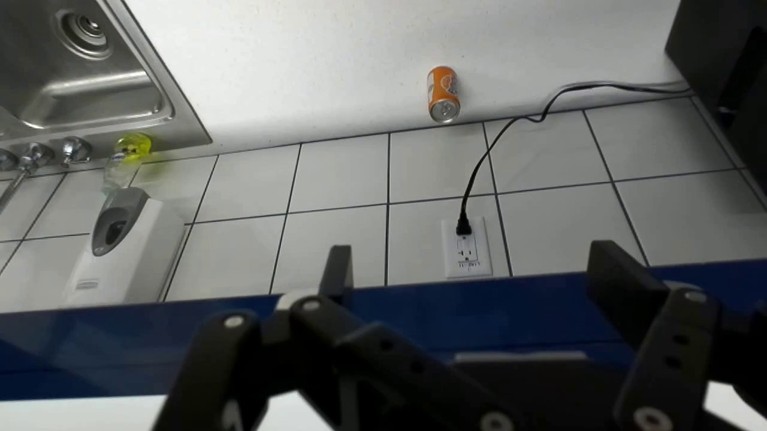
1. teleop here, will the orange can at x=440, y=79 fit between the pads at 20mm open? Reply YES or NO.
NO.
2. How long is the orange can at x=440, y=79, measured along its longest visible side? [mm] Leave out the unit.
106
